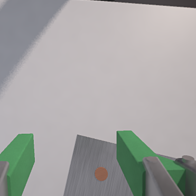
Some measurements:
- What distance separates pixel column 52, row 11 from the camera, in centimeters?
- 32.1 centimeters.
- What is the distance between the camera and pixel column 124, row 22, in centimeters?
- Around 32.8 centimeters.
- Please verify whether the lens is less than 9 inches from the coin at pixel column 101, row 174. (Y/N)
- N.
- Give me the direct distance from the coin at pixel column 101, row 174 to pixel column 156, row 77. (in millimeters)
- Just about 166 millimeters.
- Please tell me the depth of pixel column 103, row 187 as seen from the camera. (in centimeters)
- Somewhere near 29.6 centimeters.
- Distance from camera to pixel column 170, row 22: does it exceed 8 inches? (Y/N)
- Y.
